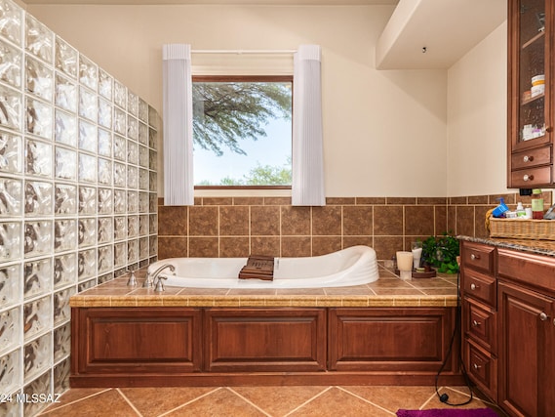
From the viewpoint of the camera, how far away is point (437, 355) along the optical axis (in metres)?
2.17

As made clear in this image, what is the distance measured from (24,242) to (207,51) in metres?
2.23

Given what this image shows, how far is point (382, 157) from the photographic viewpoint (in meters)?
3.37

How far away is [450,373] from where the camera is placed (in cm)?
217

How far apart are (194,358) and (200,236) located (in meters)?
1.34

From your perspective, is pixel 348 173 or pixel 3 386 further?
pixel 348 173

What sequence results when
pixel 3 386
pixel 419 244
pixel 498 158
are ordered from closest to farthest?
pixel 3 386 < pixel 498 158 < pixel 419 244

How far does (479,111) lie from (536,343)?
1957 millimetres

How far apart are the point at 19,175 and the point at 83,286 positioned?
2.71 feet

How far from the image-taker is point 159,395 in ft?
6.92

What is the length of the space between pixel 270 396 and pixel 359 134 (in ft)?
7.47

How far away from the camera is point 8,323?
1695mm

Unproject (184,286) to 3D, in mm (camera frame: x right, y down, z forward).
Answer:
(-580, 489, 2380)

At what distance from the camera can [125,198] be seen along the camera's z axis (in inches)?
109

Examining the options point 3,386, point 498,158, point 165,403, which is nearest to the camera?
point 3,386

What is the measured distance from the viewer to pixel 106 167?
2.51 meters

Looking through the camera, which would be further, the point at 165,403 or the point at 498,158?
the point at 498,158

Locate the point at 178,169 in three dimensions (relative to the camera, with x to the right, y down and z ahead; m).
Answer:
(-0.85, -0.34, 3.27)

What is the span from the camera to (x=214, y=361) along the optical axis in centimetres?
219

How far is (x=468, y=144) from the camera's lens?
2994mm

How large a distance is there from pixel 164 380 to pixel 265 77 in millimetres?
2508

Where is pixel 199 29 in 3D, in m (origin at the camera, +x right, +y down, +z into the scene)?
(-0.69, -1.59, 3.37)

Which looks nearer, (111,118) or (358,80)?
(111,118)
